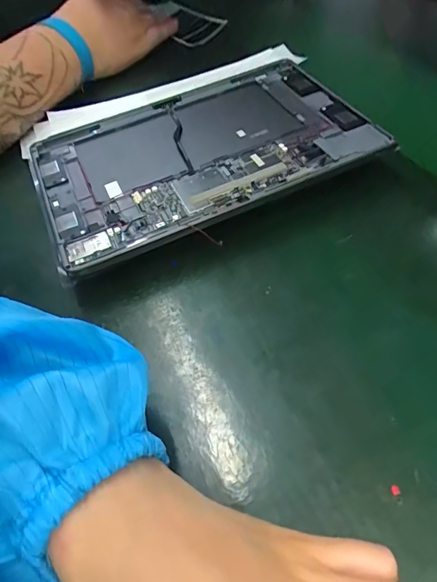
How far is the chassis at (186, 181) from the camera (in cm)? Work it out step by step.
Endpoints: (57, 267), (389, 133)
Actual size ≈ 29.6 cm
Apparent size = √((389 − 57)² + (267 − 133)²) = 358 px
Focal length ≈ 420 px
Distance = focal length × actual size / apparent size = 420 × 29.6 / 358 = 34.7 cm
